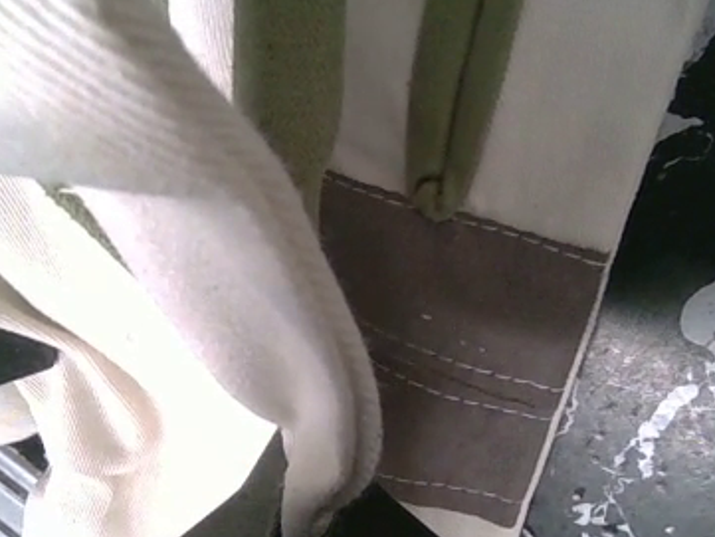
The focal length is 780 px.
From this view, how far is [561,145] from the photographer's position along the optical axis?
141 millimetres

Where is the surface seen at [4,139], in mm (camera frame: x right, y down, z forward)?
(-34, -12, 75)

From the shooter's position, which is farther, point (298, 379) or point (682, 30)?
point (682, 30)

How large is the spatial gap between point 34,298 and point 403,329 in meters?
0.072

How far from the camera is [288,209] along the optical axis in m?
0.082

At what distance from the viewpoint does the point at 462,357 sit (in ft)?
0.509

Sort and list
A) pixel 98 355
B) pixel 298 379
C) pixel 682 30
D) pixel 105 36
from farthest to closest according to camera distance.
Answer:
pixel 98 355
pixel 682 30
pixel 298 379
pixel 105 36

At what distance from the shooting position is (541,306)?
0.496ft

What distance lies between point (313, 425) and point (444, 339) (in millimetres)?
65

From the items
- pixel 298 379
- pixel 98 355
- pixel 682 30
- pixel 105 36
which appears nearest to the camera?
pixel 105 36

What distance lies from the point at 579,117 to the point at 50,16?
9.7 centimetres

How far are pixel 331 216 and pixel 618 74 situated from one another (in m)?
0.056

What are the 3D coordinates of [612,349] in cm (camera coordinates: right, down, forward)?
(5.4, 1.8, 16.6)

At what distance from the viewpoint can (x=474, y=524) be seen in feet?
0.564

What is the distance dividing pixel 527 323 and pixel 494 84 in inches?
1.80

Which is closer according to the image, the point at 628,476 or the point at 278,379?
the point at 278,379

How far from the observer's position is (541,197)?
0.144 m

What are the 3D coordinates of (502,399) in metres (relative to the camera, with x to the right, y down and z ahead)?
(0.030, 0.027, 0.159)

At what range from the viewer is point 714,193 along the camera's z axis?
0.485 ft

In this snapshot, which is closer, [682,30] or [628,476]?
[682,30]

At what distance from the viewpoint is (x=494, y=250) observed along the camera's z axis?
0.148 metres

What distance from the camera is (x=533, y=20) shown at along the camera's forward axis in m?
0.135
